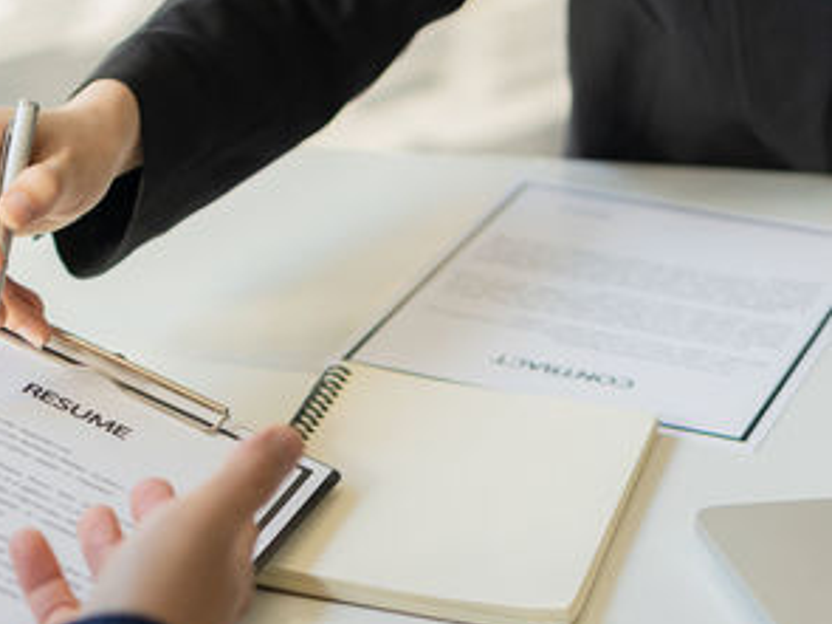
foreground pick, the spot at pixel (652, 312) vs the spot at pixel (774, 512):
the spot at pixel (774, 512)
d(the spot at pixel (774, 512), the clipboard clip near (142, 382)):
311 mm
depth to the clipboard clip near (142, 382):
1197 mm
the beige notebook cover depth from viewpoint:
1159 mm
